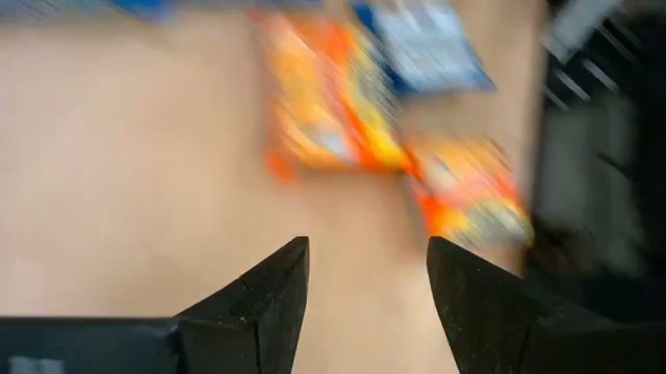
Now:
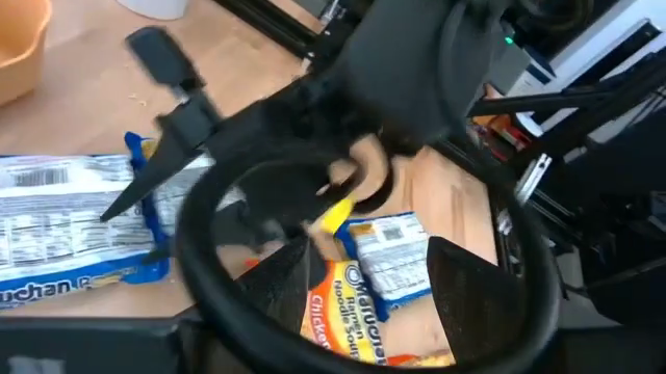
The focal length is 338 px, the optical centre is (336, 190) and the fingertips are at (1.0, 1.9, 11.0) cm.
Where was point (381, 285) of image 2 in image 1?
[407, 70]
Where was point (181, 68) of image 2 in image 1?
out of view
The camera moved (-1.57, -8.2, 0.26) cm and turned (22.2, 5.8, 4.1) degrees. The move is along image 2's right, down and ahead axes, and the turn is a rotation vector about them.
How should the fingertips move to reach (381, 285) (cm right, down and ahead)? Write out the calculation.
Same point in image 1: (407, 70)
Lens distortion: small
With the camera's turn undone = (407, 70) rotated by (-22.2, -5.8, -4.1) degrees = (365, 203)
Shift in y = 203 − 285 = -82 px
Pixels from centre = 203 − 190 = 13 px
Depth = (focal length × move down − pixels from centre × move ahead) ÷ shift = (338 × (-8.2) − 13 × 0.26) ÷ (-82) = (-2771.6 − 3.38) ÷ (-82) = -2774.98 ÷ (-82) = 33.8 cm
Right of the camera = (x − centre x) × depth ÷ focal length = (381 − 336) × 33.8 ÷ 338 = 4.5 cm
Down from the camera = (y − centre y) × depth ÷ focal length = (285 − 190) × 33.8 ÷ 338 = 9.5 cm
From the fingertips = (right, down, depth) − fingertips = (4.5, 9.5, 33.8) − (1.0, 1.9, 11.0) = (3.5, 7.6, 22.8) cm
Between the fingers? no
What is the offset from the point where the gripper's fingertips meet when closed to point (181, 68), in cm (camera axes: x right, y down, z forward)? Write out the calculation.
Same point in image 1: out of view, so can't triangulate
Estimated depth ≈ 18.6 cm
Right of the camera = (x − centre x) × depth ÷ focal length = (181 − 336) × 18.6 ÷ 338 = -8.5 cm
Down from the camera = (y − centre y) × depth ÷ focal length = (68 − 190) × 18.6 ÷ 338 = -6.7 cm
From the fingertips = (right, down, depth) − fingertips = (-8.5, -6.7, 18.6) − (1.0, 1.9, 11.0) = (-9.5, -8.6, 7.6) cm
Between the fingers? no
